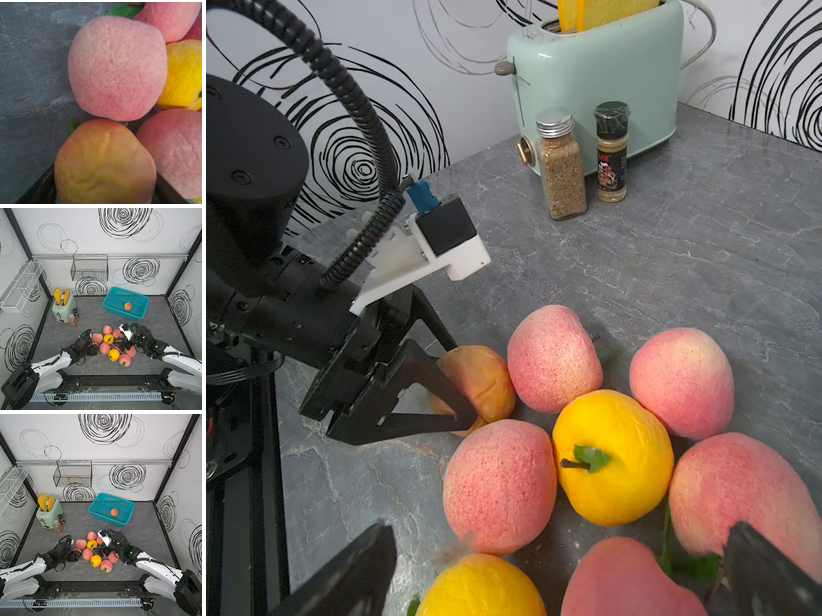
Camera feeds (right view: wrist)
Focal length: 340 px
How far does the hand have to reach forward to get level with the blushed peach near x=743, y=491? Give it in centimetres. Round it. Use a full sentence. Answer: The remaining forward travel before the fingers are even with the blushed peach near x=743, y=491 is 6 centimetres.
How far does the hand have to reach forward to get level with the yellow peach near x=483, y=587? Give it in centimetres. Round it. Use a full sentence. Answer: The remaining forward travel before the fingers are even with the yellow peach near x=483, y=587 is 3 centimetres.
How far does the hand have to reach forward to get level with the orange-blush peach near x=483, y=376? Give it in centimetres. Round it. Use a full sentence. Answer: The remaining forward travel before the fingers are even with the orange-blush peach near x=483, y=376 is 15 centimetres.
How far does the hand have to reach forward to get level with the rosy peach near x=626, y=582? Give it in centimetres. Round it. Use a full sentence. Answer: The remaining forward travel before the fingers are even with the rosy peach near x=626, y=582 is 3 centimetres.
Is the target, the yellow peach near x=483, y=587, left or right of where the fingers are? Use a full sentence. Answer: To grasp the yellow peach near x=483, y=587, the jaws have to slide left.
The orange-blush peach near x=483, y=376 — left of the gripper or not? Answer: Yes
